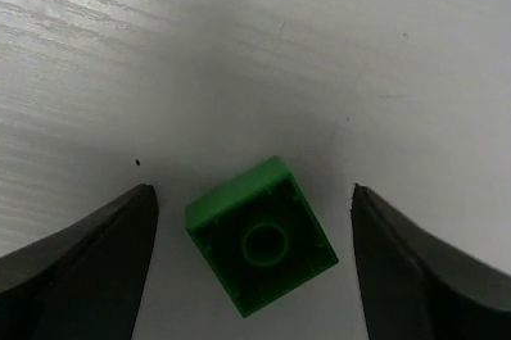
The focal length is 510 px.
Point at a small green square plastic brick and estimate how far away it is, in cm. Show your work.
Pixel: (254, 230)
Opposite edges: (228, 182), (290, 291)
Size in the image = √((290 - 228)² + (291 - 182)²) = 125 px
True size ≈ 3.6 cm
Distance = focal length × true size / size in the image = 510 × 3.6 / 125 = 14.7 cm
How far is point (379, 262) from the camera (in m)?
0.114
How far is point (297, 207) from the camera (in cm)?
14.3
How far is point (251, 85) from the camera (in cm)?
14.9
